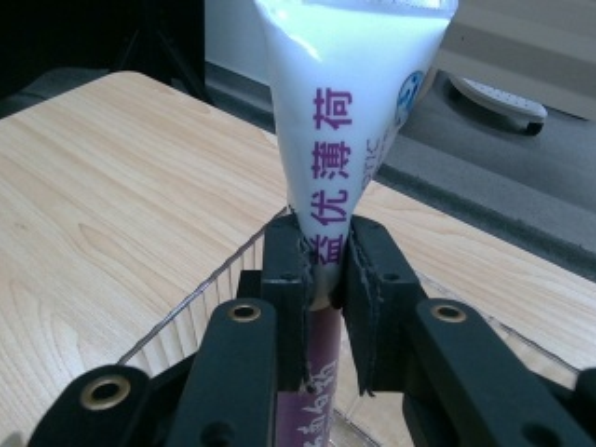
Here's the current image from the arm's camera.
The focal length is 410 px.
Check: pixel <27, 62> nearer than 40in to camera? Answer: no
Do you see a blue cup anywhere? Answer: no
